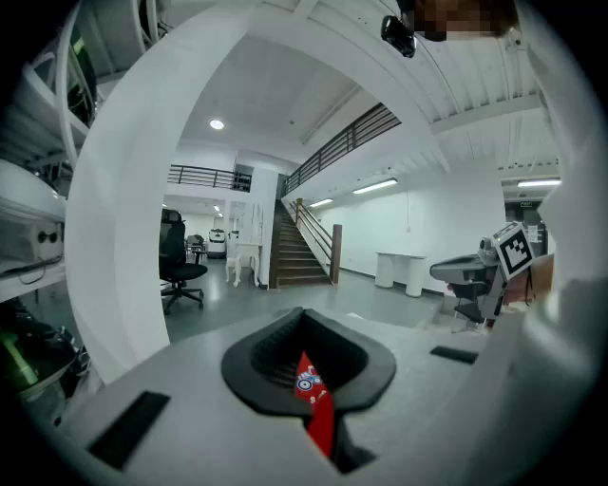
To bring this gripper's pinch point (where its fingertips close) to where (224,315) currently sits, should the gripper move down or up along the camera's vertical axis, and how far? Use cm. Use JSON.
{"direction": "down", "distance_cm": 79.0}

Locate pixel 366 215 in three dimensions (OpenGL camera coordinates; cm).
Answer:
(184.2, 70.1, -390.0)

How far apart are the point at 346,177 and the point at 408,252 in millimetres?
2364

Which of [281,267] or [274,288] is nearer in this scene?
[274,288]

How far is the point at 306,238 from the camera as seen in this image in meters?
4.747

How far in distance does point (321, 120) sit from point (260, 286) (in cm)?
615.7

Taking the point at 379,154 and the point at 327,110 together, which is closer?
the point at 379,154

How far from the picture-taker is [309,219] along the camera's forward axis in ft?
14.219

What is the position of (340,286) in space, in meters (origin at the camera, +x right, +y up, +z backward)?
(0.798, -0.963, -2.857)

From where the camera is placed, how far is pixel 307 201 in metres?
5.799

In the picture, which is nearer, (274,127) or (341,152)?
(341,152)

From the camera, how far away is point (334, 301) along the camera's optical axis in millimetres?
2100

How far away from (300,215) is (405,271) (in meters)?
3.562

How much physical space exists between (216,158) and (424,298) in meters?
8.059

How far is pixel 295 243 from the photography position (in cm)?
389.9

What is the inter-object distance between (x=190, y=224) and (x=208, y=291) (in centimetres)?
482.8

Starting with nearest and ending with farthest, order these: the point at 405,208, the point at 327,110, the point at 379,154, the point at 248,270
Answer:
the point at 379,154 → the point at 405,208 → the point at 248,270 → the point at 327,110

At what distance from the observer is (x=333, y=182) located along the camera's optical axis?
3.855 metres

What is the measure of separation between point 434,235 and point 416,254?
547 mm

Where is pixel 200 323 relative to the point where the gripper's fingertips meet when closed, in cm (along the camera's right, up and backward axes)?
(-102.2, -78.1, -103.1)

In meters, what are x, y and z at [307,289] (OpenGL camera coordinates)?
(0.094, -0.918, -2.599)

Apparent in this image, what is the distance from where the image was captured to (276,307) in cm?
177.5

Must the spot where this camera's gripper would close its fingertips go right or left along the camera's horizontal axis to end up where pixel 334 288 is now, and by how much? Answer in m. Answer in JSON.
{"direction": "right", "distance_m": 0.637}

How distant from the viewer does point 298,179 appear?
5.367 metres

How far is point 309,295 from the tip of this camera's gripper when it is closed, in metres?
2.316

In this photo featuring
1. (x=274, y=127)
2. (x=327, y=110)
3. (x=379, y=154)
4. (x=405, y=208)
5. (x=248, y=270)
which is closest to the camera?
(x=379, y=154)

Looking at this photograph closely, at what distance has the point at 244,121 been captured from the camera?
4659mm
